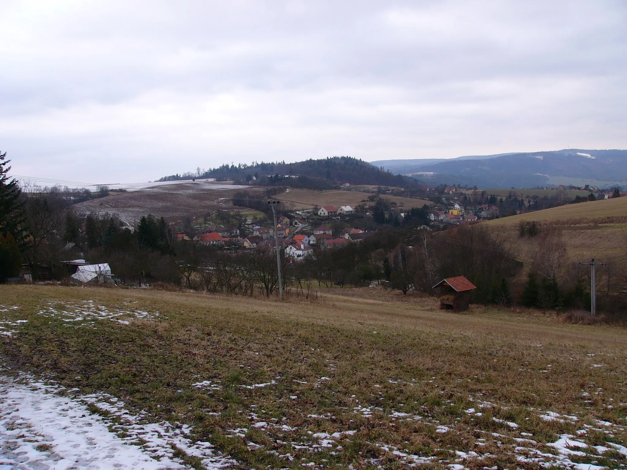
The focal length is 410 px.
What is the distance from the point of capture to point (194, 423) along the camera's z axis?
6500 mm

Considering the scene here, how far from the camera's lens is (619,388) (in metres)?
9.46

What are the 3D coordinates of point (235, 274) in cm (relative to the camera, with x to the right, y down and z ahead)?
(-708, 355, 3747)

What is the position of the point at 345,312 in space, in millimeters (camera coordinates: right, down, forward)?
(1760, 4329, 22922)

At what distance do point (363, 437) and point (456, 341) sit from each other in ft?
29.6

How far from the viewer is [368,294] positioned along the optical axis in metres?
50.7

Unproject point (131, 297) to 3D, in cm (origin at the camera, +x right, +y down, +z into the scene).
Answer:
(-835, 286, 1892)

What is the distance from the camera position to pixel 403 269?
179ft

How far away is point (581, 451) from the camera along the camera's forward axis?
595 cm

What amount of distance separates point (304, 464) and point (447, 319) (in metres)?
21.6

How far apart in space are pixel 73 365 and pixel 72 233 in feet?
207

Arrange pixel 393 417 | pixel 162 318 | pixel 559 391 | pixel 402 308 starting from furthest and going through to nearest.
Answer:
pixel 402 308, pixel 162 318, pixel 559 391, pixel 393 417

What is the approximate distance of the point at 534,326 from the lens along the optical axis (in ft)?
90.1

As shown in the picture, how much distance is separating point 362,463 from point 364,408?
6.55 ft

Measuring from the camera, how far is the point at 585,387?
30.9ft

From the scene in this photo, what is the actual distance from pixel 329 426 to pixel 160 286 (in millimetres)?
29874

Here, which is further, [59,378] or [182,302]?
[182,302]

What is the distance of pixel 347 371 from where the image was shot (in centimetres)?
961

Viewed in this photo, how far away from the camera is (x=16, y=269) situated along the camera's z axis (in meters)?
27.6

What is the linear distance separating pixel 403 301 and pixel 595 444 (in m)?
38.4

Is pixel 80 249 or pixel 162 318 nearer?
pixel 162 318

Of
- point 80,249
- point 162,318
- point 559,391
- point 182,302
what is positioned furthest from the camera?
point 80,249

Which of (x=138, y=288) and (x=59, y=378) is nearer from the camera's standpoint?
(x=59, y=378)
